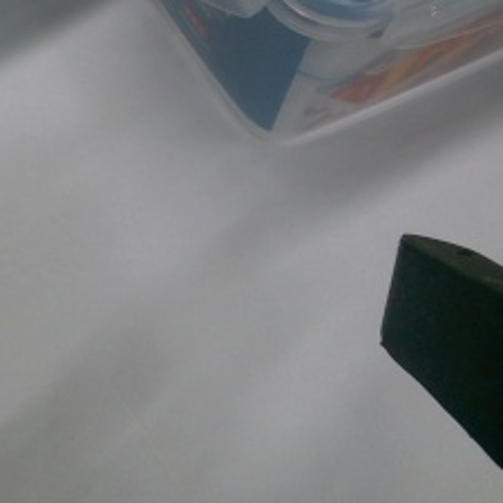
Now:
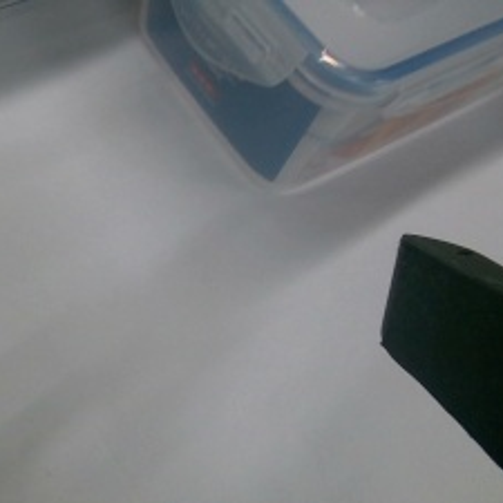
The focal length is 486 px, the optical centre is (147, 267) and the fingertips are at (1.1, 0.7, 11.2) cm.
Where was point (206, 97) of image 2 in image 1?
[200, 40]
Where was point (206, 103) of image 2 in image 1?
[200, 47]
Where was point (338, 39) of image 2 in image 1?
out of view
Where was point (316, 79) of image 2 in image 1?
[297, 4]
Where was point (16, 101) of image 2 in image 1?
[17, 65]
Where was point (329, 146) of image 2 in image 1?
[328, 86]
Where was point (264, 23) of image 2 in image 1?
out of view
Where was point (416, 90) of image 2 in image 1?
[417, 12]
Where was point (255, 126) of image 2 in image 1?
[246, 67]
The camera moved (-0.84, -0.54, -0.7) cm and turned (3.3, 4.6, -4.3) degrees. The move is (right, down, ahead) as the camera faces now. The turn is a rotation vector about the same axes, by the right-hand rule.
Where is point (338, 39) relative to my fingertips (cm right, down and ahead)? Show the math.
In image 1: out of view, so can't triangulate
Estimated depth ≈ 14.1 cm
Right of the camera = (x − centre x) × depth / focal length = (338 − 147) × 14.1 / 486 = 5.5 cm
Down from the camera = (y − centre y) × depth / focal length = (39 − 267) × 14.1 / 486 = -6.6 cm
Offset = (right, down, depth) − fingertips = (5.5, -6.6, 14.1) − (1.1, 0.7, 11.2) = (4.4, -7.3, 2.9) cm
Between the fingers? no
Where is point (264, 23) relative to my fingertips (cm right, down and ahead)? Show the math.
In image 1: out of view, so can't triangulate
Estimated depth ≈ 14.5 cm
Right of the camera = (x − centre x) × depth / focal length = (264 − 147) × 14.5 / 486 = 3.5 cm
Down from the camera = (y − centre y) × depth / focal length = (23 − 267) × 14.5 / 486 = -7.3 cm
Offset = (right, down, depth) − fingertips = (3.5, -7.3, 14.5) − (1.1, 0.7, 11.2) = (2.4, -8.0, 3.3) cm
Between the fingers? no
